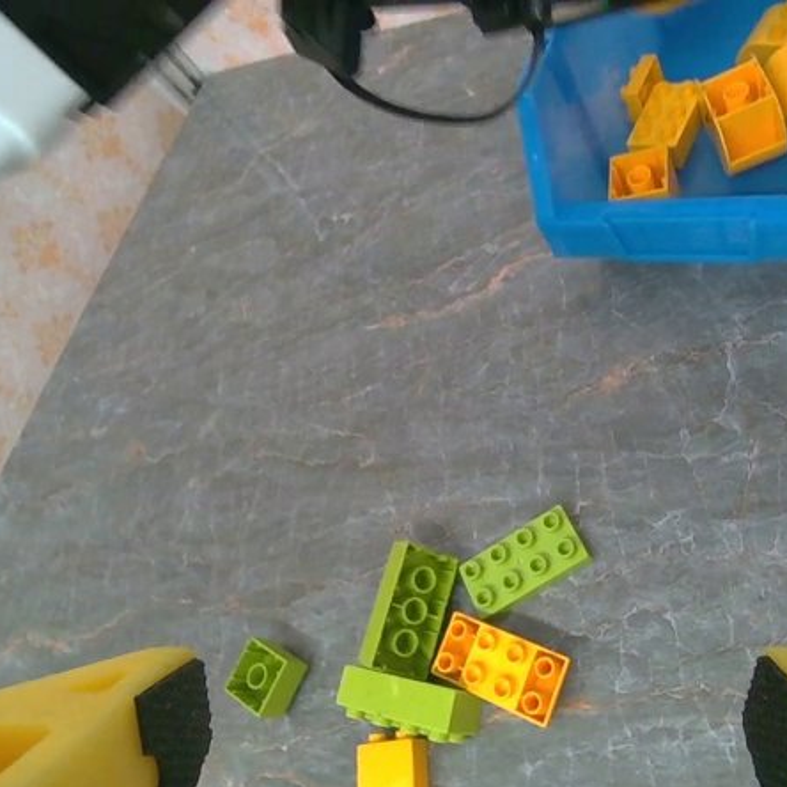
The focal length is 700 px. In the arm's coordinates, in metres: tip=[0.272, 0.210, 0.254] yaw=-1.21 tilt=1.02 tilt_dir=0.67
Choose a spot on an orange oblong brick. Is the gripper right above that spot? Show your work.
Orange oblong brick: pixel (504, 669)
Going straight down, the gripper lands at: (738, 752)
Gap right in the picture ≈ -0.096 m
Gap up in the picture ≈ 0.037 m
Picture right, in the arm's axes = (cos(yaw), sin(yaw)) = (cos(-1.21), sin(-1.21)) = (0.353, -0.936)
Picture up, in the arm's axes = (-sin(yaw), cos(yaw)) = (0.936, 0.353)
Move = gap right × picture right + gap up × picture up = -0.096 × (0.353, -0.936) + 0.037 × (0.936, 0.353) = (0.001, 0.103) m
Goal = tip + move = (0.272, 0.210) + (0.001, 0.103) = (0.273, 0.313) m
Distance to move = √(0.001² + 0.103²) = 0.103 m
Lined up (within 0.02 m)? 0.103 ≥ 0.02, so no
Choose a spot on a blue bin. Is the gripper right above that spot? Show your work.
Blue bin: pixel (779, 211)
Going straight down, the gripper lands at: (738, 752)
Gap right in the picture ≈ 0.064 m
Gap up in the picture ≈ 0.220 m
Picture right, in the arm's axes = (cos(yaw), sin(yaw)) = (cos(-1.21), sin(-1.21)) = (0.353, -0.936)
Picture up, in the arm's axes = (-sin(yaw), cos(yaw)) = (0.936, 0.353)
Move = gap right × picture right + gap up × picture up = 0.064 × (0.353, -0.936) + 0.220 × (0.936, 0.353) = (0.229, 0.018) m
Goal = tip + move = (0.272, 0.210) + (0.229, 0.018) = (0.501, 0.228) m
Distance to move = √(0.229² + 0.018²) = 0.230 m
Lined up (within 0.02 m)? 0.230 ≥ 0.02, so no
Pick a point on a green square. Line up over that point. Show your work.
Green square: pixel (266, 674)
Going straight down, the gripper lands at: (738, 752)
Gap right in the picture ≈ -0.234 m
Gap up in the picture ≈ 0.042 m
Picture right, in the arm's axes = (cos(yaw), sin(yaw)) = (cos(-1.21), sin(-1.21)) = (0.353, -0.936)
Picture up, in the arm's axes = (-sin(yaw), cos(yaw)) = (0.936, 0.353)
Move = gap right × picture right + gap up × picture up = -0.234 × (0.353, -0.936) + 0.042 × (0.936, 0.353) = (-0.043, 0.234) m
Goal = tip + move = (0.272, 0.210) + (-0.043, 0.234) = (0.229, 0.444) m
Distance to move = √((-0.043)² + 0.234²) = 0.238 m
Lined up before the move (within 0.02 m)? 0.238 ≥ 0.02, so no
